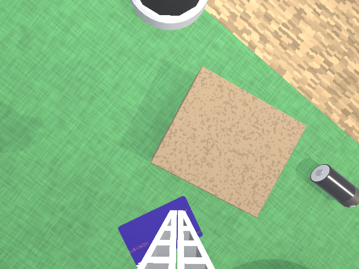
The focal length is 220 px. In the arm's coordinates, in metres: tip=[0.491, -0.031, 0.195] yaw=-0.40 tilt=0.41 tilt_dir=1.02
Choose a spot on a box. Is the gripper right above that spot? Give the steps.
Box: pixel (228, 142)
Where the gripper would land: (170, 166)
Offset right in the picture ≈ 0.055 m
Offset up in the picture ≈ 0.033 m
Picture right, in the arm's axes = (cos(yaw), sin(yaw)) = (cos(-0.40), sin(-0.40)) = (0.921, -0.389)
Picture up, in the arm's axes = (-sin(yaw), cos(yaw)) = (0.389, 0.921)
Move = offset right × picture right + offset up × picture up = 0.055 × (0.921, -0.389) + 0.033 × (0.389, 0.921) = (0.063, 0.009) m
Target = tip + move = (0.491, -0.031) + (0.063, 0.009) = (0.554, -0.022) m
Length of the move = √(0.063² + 0.009²) = 0.064 m
Lined up (within 0.02 m)? 0.064 ≥ 0.02, so no
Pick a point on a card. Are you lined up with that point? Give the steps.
Card: pixel (149, 226)
Where the gripper would land: (170, 166)
Offset right in the picture ≈ -0.024 m
Offset up in the picture ≈ -0.070 m
Picture right, in the arm's axes = (cos(yaw), sin(yaw)) = (cos(-0.40), sin(-0.40)) = (0.921, -0.389)
Picture up, in the arm's axes = (-sin(yaw), cos(yaw)) = (0.389, 0.921)
Move = offset right × picture right + offset up × picture up = -0.024 × (0.921, -0.389) + (-0.070) × (0.389, 0.921) = (-0.049, -0.055) m
Target = tip + move = (0.491, -0.031) + (-0.049, -0.055) = (0.442, -0.086) m
Length of the move = √((-0.049)² + (-0.055)²) = 0.074 m
Lined up (within 0.02 m)? 0.074 ≥ 0.02, so no
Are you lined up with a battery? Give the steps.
Battery: pixel (335, 185)
Where the gripper would land: (170, 166)
Offset right in the picture ≈ 0.183 m
Offset up in the picture ≈ -0.014 m
Picture right, in the arm's axes = (cos(yaw), sin(yaw)) = (cos(-0.40), sin(-0.40)) = (0.921, -0.389)
Picture up, in the arm's axes = (-sin(yaw), cos(yaw)) = (0.389, 0.921)
Move = offset right × picture right + offset up × picture up = 0.183 × (0.921, -0.389) + (-0.014) × (0.389, 0.921) = (0.163, -0.084) m
Target = tip + move = (0.491, -0.031) + (0.163, -0.084) = (0.654, -0.115) m
Length of the move = √(0.163² + (-0.084)²) = 0.183 m
Lined up (within 0.02 m)? 0.183 ≥ 0.02, so no
